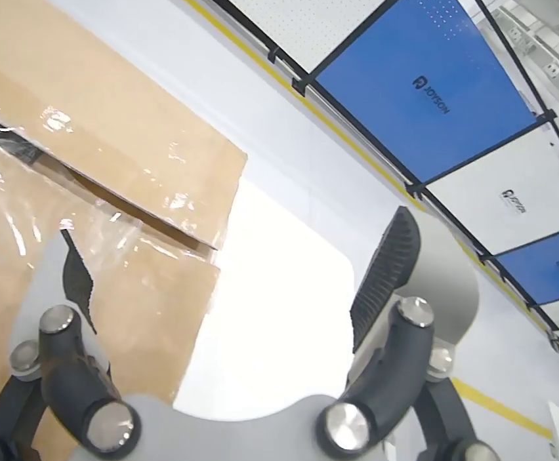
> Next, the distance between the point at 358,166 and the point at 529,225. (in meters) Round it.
Looks like 2.1 meters.
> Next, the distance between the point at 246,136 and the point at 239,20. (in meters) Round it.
Looks like 1.1 meters.
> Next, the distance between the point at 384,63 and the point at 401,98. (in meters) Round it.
Looks like 0.3 meters.
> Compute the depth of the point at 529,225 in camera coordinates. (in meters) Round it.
Depth: 3.4 meters.
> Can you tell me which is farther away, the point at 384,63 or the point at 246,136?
It's the point at 384,63.
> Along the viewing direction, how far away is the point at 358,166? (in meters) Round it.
Estimated at 2.5 meters.
